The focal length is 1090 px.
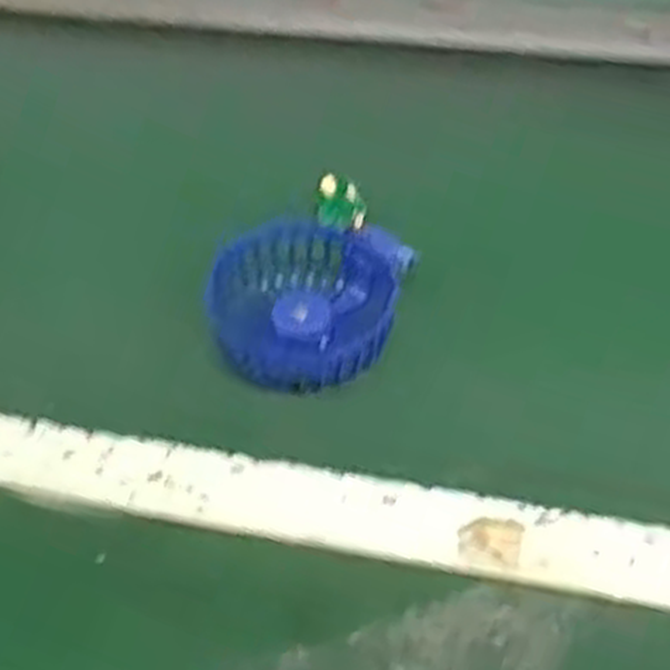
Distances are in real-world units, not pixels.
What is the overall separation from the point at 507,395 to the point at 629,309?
84 millimetres

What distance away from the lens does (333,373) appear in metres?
0.501

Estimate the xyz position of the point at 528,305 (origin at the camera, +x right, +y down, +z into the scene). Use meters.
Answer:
(0.113, -0.016, 0.655)

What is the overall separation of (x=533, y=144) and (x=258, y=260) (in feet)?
0.718

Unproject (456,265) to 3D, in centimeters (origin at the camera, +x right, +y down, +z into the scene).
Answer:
(7.2, -4.0, 66.4)

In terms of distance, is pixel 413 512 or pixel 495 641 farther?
pixel 413 512

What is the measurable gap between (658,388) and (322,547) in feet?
0.870

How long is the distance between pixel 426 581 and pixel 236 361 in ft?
0.471

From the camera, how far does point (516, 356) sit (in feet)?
2.125

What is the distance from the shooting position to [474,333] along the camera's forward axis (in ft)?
2.145

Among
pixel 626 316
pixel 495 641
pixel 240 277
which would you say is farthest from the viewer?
pixel 626 316

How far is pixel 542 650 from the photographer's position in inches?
16.13

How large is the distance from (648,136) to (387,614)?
36.5 centimetres

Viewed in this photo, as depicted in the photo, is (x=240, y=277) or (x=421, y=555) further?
(x=240, y=277)

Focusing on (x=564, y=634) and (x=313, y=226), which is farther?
(x=313, y=226)

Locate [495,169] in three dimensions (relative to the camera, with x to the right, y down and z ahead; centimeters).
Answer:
(9.5, -9.7, 67.1)

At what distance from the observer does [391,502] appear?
456 millimetres

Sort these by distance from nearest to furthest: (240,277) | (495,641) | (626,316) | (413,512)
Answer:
1. (495,641)
2. (413,512)
3. (240,277)
4. (626,316)

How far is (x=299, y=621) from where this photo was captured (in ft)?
1.378

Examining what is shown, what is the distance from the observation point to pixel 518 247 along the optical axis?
660 millimetres

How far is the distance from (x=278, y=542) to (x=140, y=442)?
0.080 meters

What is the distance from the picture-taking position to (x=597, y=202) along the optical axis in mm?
657

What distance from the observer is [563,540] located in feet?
1.444
